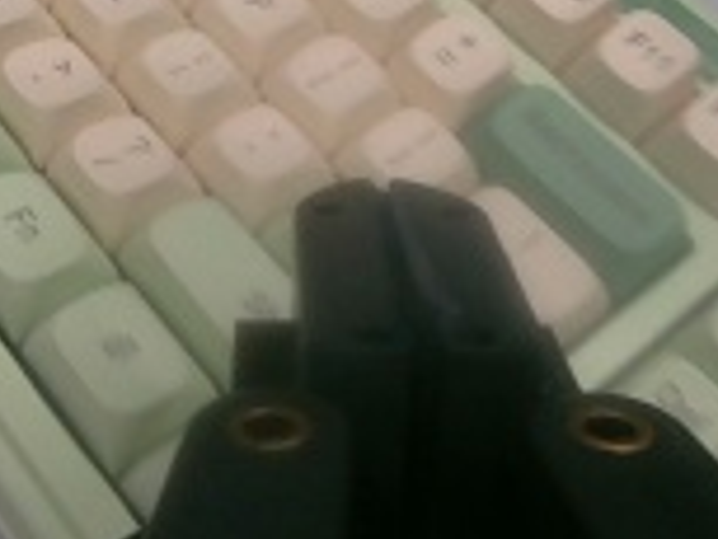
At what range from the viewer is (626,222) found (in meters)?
0.158

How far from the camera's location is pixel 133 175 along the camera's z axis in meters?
0.147

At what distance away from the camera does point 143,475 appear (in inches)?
5.07

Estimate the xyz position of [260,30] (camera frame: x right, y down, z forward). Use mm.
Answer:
(-17, -40, 168)

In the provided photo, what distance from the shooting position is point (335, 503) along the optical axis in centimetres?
6.6

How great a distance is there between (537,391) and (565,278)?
74mm

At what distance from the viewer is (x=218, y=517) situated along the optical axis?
0.064m

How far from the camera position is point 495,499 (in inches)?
3.19

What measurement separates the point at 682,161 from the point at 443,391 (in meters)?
0.106

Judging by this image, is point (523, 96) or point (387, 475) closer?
point (387, 475)

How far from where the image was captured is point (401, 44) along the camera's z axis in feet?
0.569

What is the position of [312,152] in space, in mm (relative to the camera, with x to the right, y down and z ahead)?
(-7, -18, 157)

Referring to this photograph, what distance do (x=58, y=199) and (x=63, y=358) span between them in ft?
0.085

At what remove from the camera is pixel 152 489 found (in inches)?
5.02

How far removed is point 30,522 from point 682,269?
10.4 cm

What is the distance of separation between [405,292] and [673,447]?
0.083ft

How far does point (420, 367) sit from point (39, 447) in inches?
2.77

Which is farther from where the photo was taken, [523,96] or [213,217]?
[523,96]

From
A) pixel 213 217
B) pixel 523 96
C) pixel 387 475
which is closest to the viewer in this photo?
pixel 387 475

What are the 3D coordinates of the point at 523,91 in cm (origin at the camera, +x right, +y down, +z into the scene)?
(2.6, -2.9, 16.7)

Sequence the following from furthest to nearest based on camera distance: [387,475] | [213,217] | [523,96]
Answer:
[523,96] → [213,217] → [387,475]

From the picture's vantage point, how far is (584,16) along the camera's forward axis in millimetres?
177
